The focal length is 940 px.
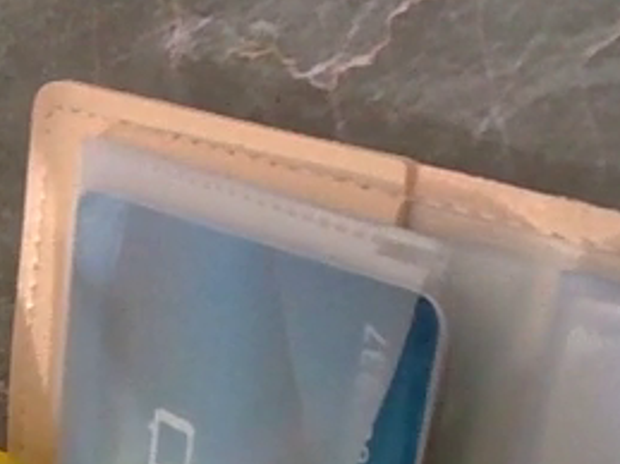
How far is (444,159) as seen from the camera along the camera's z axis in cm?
9.6

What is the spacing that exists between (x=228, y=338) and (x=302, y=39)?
3.5 centimetres

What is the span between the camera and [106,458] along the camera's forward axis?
0.12 meters

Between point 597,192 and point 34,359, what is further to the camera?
point 34,359

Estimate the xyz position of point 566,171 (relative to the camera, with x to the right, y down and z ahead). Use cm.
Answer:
(2.4, -0.6, 8.7)

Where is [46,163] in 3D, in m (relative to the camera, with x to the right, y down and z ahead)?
(-0.038, -0.010, 0.141)

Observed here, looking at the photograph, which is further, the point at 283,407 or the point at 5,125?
the point at 5,125

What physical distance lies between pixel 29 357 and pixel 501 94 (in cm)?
8.1

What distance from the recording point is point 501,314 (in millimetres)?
90

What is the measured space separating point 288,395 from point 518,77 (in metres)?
0.04

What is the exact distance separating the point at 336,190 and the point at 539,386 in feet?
0.10

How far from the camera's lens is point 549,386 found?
0.281 ft

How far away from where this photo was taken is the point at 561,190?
0.09 m

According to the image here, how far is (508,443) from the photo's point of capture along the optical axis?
88 mm

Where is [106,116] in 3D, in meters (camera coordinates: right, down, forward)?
(-0.028, -0.016, 0.133)

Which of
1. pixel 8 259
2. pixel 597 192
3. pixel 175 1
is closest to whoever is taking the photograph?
pixel 597 192

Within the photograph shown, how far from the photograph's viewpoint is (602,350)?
0.270 ft

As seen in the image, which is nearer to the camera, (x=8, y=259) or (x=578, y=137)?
(x=578, y=137)

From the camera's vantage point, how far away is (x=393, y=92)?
0.332 feet

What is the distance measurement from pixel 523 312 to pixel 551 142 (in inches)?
0.64

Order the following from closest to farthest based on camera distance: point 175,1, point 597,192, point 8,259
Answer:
point 597,192 → point 175,1 → point 8,259

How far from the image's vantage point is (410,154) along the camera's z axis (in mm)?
99
